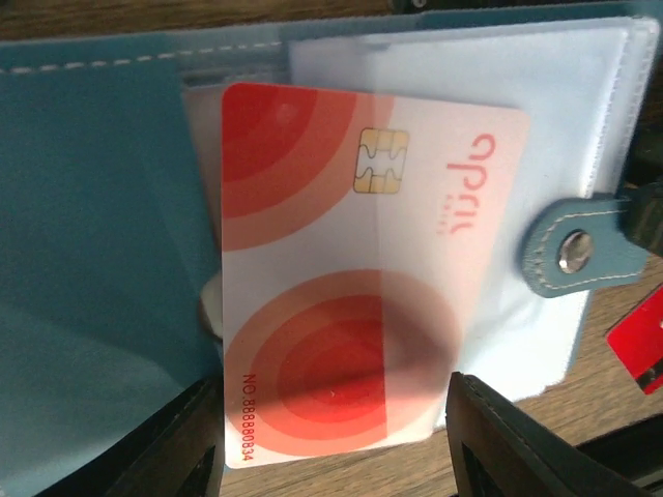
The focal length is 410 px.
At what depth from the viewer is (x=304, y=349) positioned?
84 millimetres

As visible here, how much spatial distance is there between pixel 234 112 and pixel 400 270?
0.043 metres

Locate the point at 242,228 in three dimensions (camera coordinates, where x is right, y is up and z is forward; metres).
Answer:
(-0.016, 0.004, 0.070)

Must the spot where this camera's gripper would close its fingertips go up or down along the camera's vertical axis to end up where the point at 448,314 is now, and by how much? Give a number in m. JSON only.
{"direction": "up", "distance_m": 0.021}

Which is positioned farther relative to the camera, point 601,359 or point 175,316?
point 601,359

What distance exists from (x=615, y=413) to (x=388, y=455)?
0.331 feet

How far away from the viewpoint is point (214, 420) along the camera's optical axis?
0.085 m

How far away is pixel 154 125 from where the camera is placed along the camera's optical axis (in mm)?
64

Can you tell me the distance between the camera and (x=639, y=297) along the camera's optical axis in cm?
13.3

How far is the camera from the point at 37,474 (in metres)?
0.092

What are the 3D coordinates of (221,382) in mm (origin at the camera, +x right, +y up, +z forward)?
(-25, -29, 90)

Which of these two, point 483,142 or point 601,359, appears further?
point 601,359

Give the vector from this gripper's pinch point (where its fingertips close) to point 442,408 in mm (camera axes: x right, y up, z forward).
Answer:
(27, -5, 9)

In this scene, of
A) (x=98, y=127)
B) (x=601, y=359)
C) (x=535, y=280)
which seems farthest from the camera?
(x=601, y=359)

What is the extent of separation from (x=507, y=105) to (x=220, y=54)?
0.049m

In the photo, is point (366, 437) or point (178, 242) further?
point (366, 437)

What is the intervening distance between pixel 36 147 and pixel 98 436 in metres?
0.066

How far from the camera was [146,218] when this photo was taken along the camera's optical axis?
0.233 ft

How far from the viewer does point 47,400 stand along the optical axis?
8.4 centimetres

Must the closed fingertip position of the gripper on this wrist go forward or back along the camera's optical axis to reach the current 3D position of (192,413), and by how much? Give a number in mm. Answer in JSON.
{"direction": "back", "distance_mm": 22}

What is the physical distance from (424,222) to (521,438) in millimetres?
40

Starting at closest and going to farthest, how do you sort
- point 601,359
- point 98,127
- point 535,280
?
point 98,127 < point 535,280 < point 601,359

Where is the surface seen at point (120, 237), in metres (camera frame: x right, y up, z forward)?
(-0.038, 0.003, 0.072)

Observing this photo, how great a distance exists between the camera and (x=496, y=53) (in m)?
0.066

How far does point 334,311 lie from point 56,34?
6.5 cm

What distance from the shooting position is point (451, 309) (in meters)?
0.090

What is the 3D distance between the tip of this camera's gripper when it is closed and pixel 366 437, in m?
0.014
